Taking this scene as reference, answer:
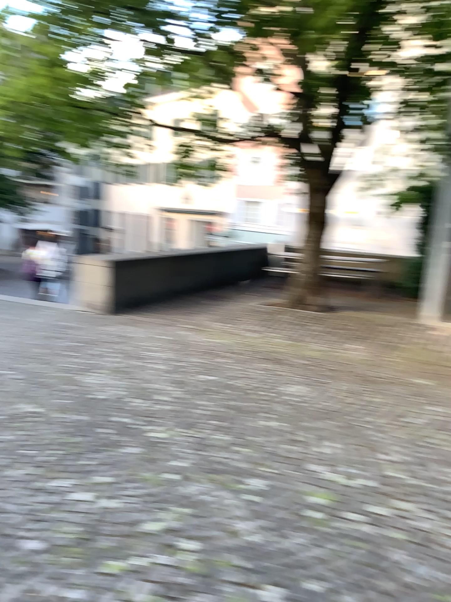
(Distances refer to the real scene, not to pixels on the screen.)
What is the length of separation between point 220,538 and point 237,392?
6.60 ft

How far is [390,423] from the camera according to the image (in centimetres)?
344

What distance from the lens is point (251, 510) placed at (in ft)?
7.51

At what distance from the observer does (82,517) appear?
2.21m

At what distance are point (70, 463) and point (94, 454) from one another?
160 millimetres

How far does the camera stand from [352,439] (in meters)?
3.13

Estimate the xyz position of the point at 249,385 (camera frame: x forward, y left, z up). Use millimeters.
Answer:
(4258, -209, -780)

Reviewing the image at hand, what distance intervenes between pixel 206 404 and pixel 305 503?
152 cm

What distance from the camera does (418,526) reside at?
2.19 m

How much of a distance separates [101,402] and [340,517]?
2124mm

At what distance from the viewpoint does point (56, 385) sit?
4.15m

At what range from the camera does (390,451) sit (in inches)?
117

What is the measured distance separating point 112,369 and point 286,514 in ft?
9.19

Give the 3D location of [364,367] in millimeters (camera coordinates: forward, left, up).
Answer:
(4922, -1379, -716)

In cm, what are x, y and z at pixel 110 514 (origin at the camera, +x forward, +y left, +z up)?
(223, 51, -99)

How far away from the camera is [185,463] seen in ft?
9.09

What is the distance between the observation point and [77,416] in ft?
11.4
